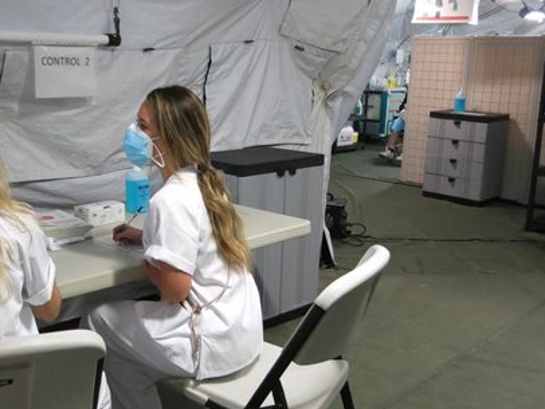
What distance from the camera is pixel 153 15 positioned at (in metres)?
3.01

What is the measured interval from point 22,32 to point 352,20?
1.93 meters

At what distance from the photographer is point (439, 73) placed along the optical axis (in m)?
6.52

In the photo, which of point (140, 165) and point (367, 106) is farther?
point (367, 106)

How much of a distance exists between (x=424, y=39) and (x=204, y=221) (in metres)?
5.22

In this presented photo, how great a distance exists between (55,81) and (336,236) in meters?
2.68

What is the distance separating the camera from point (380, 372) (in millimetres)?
2955

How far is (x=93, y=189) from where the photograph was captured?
301cm

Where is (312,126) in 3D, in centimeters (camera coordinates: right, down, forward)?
(22, -44, 403)

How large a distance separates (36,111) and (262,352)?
138 cm

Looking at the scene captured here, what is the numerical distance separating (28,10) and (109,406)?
5.22ft

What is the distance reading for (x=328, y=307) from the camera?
1.56 meters

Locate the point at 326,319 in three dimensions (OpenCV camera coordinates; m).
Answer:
(0.12, 0.26, 1.60)

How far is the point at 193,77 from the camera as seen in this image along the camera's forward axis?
10.9ft

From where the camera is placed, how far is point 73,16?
2.73 meters

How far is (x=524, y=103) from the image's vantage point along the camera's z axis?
236 inches

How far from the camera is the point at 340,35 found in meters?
3.87

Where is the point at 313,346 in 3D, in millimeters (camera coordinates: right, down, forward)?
(96, 337, 1653)

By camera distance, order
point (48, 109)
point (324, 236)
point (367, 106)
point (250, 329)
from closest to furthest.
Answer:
1. point (250, 329)
2. point (48, 109)
3. point (324, 236)
4. point (367, 106)

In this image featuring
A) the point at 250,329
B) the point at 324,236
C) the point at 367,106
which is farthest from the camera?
the point at 367,106

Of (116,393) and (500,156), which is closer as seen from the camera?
(116,393)

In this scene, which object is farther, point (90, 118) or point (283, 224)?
point (90, 118)

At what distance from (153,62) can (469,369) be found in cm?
191
